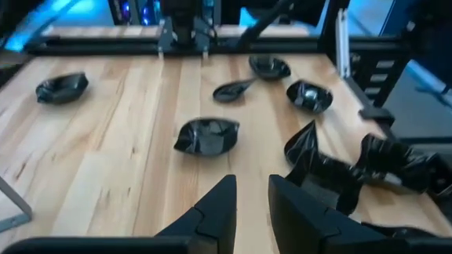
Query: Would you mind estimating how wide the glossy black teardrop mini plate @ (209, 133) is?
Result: About 8.7 centimetres
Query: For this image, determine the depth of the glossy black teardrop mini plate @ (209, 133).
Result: About 38.5 centimetres
